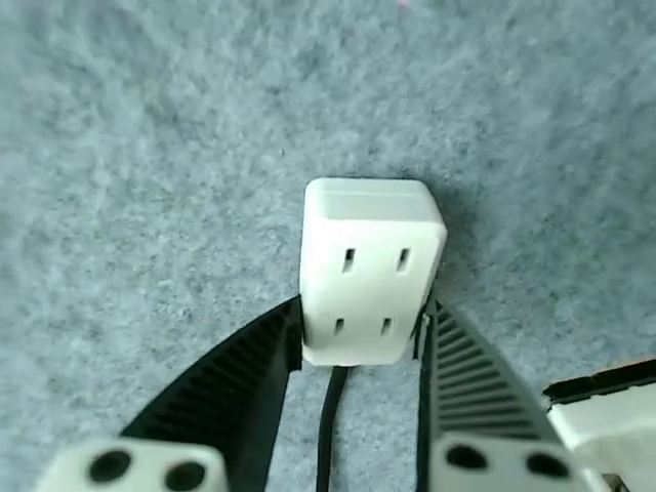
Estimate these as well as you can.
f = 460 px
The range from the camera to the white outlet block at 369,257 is 10.5 cm.
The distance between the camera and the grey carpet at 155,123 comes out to 9.7 cm.
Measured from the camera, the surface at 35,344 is 12.6 cm away.
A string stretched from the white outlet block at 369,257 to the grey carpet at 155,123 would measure 5.4 cm.
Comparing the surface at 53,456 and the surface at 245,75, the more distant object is the surface at 53,456.
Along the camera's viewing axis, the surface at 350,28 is 9.2 cm out.
